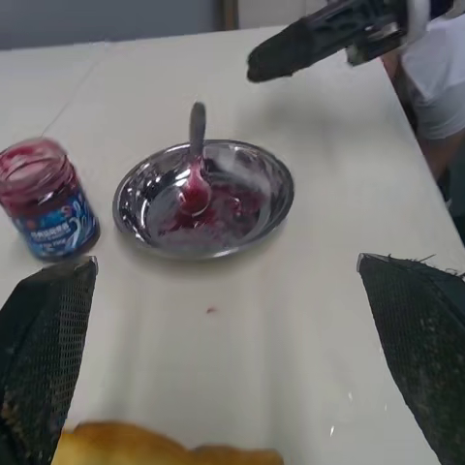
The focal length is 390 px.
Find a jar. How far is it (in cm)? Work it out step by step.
Location: (33, 178)
Edge pixels: (17, 144), (69, 255)
Apparent span = √((69 - 17)² + (255 - 144)²) = 123 px
True span ≈ 8.6 cm
Depth = focal length × true span / apparent span = 390 × 8.6 / 123 = 27.3 cm
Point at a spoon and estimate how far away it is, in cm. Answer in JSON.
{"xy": [196, 193], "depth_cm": 31.8}
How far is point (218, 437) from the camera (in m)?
0.197
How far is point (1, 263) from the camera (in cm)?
30.9
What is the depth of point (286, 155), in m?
0.357
